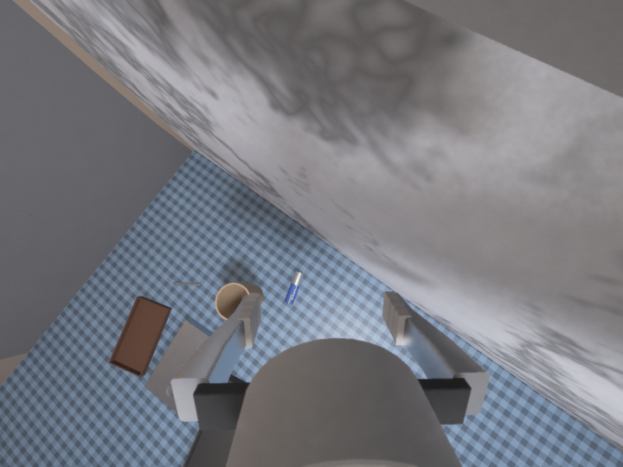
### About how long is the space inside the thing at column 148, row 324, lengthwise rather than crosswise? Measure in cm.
10.4

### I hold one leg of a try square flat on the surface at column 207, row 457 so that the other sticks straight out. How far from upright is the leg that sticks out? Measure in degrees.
0

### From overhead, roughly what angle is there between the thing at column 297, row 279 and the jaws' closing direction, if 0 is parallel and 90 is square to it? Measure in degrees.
69

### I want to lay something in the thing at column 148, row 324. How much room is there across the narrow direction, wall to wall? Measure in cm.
5.6

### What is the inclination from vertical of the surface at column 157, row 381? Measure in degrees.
90

